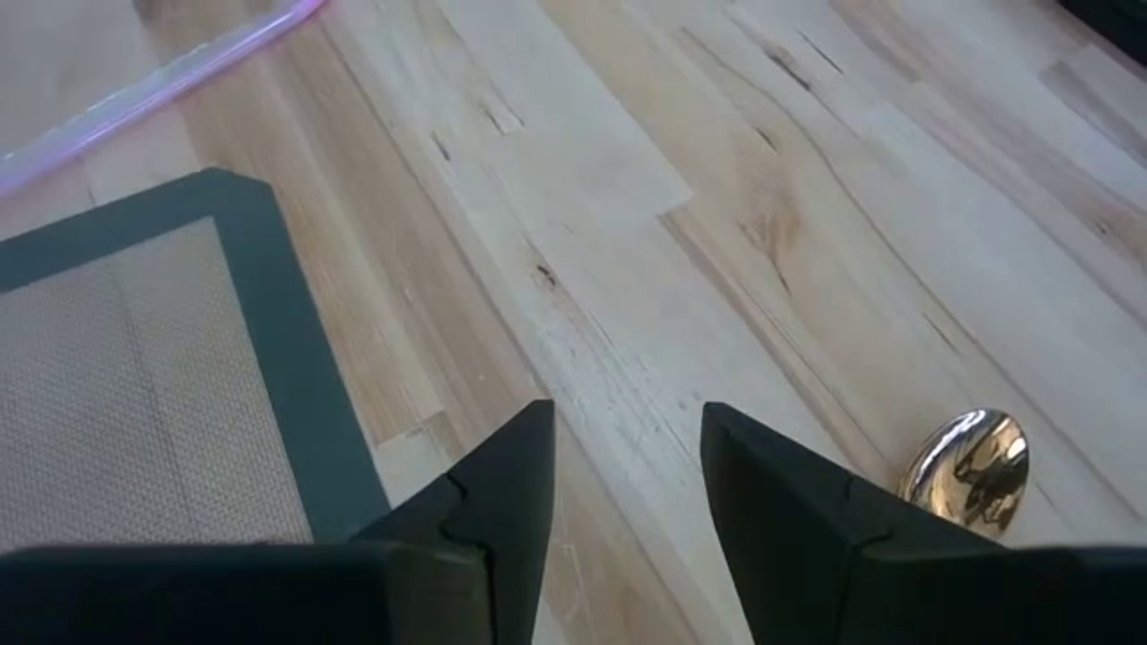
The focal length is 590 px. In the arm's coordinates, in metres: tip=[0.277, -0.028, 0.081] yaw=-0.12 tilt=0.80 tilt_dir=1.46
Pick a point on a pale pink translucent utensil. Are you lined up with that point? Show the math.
Pale pink translucent utensil: at (162, 81)
Spot straight below the gripper: (609, 492)
Offset right in the image ≈ -0.196 m
Offset up in the image ≈ 0.180 m
Image right, in the arm's axes = (cos(yaw), sin(yaw)) = (cos(-0.12), sin(-0.12)) = (0.993, -0.120)
Image up, in the arm's axes = (-sin(yaw), cos(yaw)) = (0.120, 0.993)
Move = offset right × image right + offset up × image up = -0.196 × (0.993, -0.120) + 0.180 × (0.120, 0.993) = (-0.173, 0.202) m
Goal = tip + move = (0.277, -0.028) + (-0.173, 0.202) = (0.104, 0.174) m
Distance to move = √((-0.173)² + 0.202²) = 0.266 m
Lined up (within 0.02 m)? 0.266 ≥ 0.02, so no
